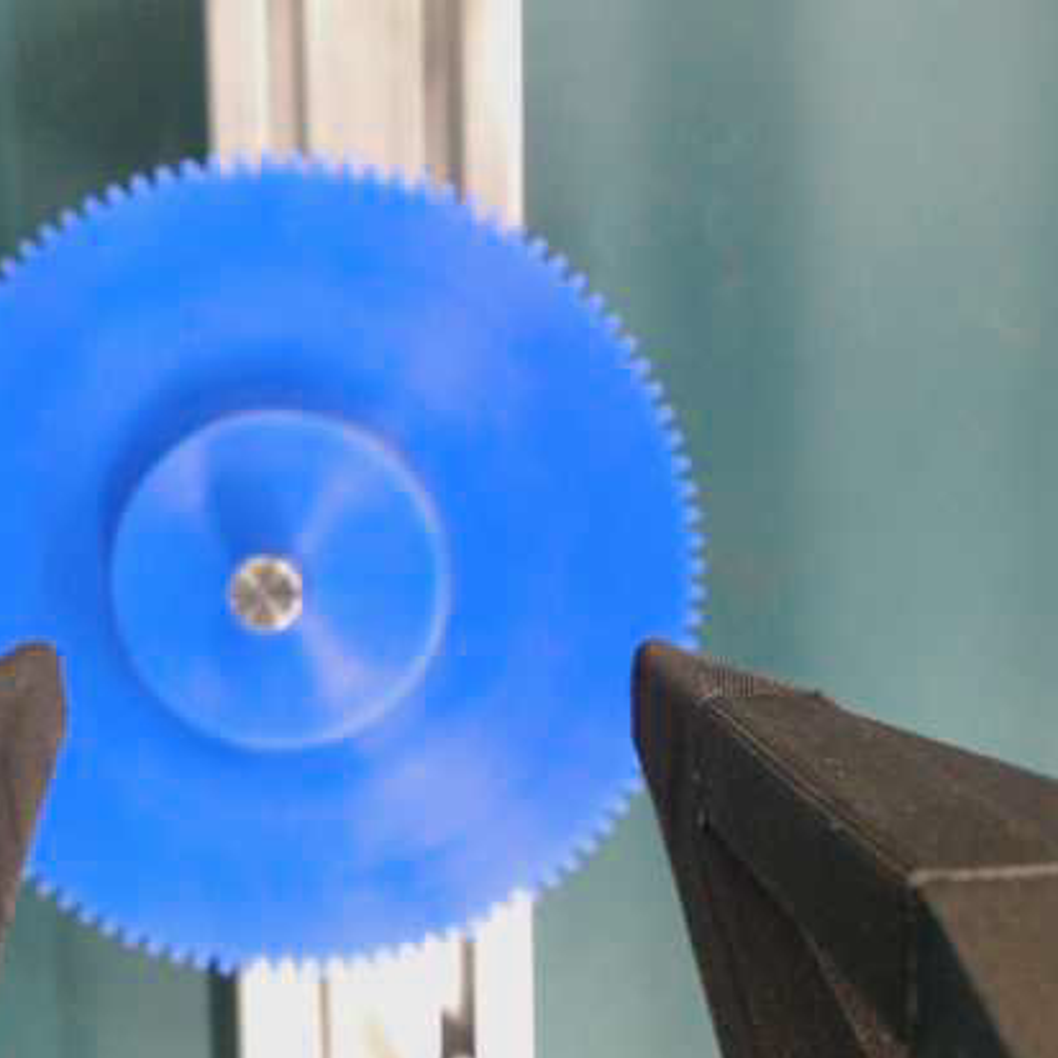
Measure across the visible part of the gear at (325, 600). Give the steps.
Physical span: about 14.6 cm
Endpoints: (64, 220), (523, 887)
Apparent span = sqrt((523 - 64)^2 + (887 - 220)^2) = 810 px
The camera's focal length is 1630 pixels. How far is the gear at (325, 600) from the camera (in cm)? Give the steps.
Depth = focal length * physical span / apparent span = 1630 * 14.6 / 810 = 29.4 cm
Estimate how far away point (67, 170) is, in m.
0.335
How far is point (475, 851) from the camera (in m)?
0.299
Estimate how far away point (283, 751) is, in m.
0.296
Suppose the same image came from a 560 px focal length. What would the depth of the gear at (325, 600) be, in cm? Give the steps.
Depth = focal length * physical span / apparent span = 560 * 14.6 / 810 = 10.1 cm
